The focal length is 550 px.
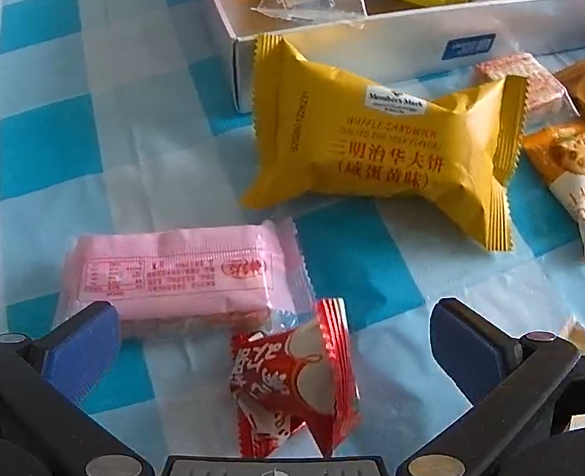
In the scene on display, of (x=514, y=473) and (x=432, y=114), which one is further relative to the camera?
(x=432, y=114)

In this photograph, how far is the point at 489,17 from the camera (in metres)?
0.250

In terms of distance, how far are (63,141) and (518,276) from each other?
22.2cm

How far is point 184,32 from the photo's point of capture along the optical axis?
296 mm

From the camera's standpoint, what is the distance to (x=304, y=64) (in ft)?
0.689

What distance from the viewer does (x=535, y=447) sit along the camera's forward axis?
0.213ft

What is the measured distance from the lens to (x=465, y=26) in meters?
0.251

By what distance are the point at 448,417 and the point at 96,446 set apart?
152 millimetres

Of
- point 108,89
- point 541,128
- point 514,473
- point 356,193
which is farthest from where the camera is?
point 108,89

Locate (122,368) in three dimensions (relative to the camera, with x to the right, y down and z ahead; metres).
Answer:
(-0.064, 0.051, 0.201)

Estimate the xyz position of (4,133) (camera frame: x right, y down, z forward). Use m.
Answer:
(-0.151, -0.051, 0.257)

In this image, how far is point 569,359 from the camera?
89mm

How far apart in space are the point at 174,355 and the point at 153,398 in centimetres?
1.9

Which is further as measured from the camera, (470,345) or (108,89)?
(108,89)

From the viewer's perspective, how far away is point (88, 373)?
0.116 m

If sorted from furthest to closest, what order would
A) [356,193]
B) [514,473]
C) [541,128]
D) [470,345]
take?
[541,128] > [356,193] > [470,345] > [514,473]

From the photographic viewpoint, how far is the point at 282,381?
0.165 m

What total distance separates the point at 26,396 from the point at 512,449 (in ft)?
0.240

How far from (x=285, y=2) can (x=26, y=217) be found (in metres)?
0.156

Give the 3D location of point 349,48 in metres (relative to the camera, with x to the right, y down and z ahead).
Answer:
(0.027, -0.086, 0.242)

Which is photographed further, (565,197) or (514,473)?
(565,197)

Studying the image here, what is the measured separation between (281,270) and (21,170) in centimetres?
14.0

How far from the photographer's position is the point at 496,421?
74 millimetres
